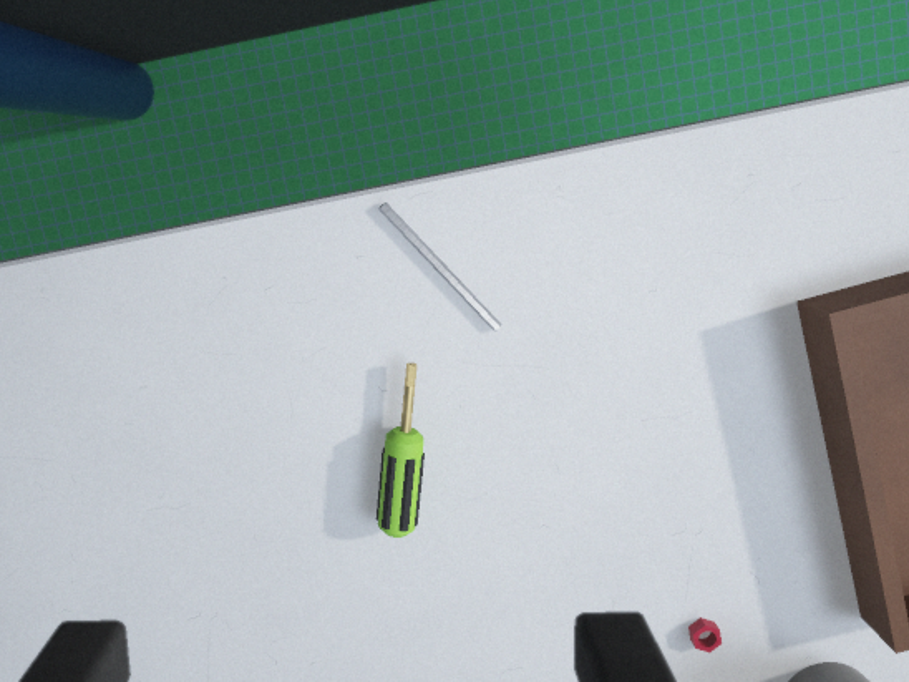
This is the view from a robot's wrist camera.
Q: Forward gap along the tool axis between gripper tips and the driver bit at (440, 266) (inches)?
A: 9.3 in
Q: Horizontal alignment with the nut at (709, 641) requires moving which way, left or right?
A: Right
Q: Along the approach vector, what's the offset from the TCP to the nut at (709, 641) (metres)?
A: 0.236 m
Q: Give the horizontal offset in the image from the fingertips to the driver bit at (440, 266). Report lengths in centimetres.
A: 2.4 cm right
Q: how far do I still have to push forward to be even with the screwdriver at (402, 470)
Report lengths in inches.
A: 8.7 in
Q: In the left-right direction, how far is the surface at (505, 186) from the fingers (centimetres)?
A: 5.3 cm right
